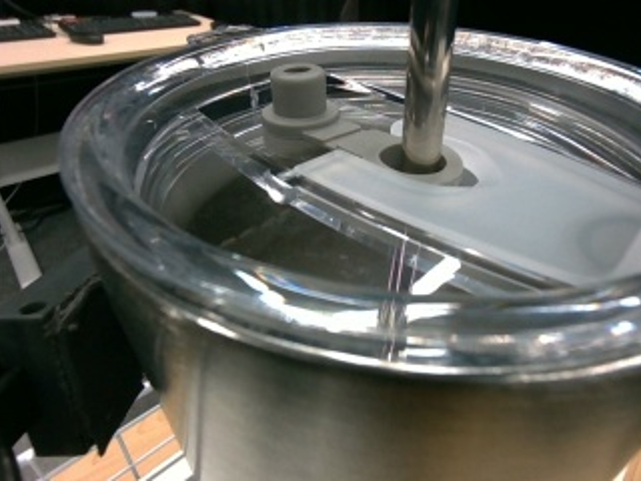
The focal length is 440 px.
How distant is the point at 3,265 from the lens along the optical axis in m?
1.626

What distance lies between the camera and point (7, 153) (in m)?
1.546

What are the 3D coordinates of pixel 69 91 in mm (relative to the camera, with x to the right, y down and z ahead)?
(-884, -528, 1607)

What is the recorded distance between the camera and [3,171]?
1.540 metres

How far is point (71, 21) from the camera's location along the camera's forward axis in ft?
4.867

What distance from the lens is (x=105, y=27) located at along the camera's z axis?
56.86 inches

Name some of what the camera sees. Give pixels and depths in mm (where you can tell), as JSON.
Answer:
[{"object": "keyboard", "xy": [121, 23], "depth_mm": 1505}, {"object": "metal straw", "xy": [429, 81]}, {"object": "steel wall", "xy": [353, 411]}, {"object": "clear lid", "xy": [491, 201]}]

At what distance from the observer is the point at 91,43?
131.7cm

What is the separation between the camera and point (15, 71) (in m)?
1.155

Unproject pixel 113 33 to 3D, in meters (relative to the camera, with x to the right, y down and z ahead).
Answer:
(-0.644, -0.648, 1.409)

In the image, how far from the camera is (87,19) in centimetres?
151.5
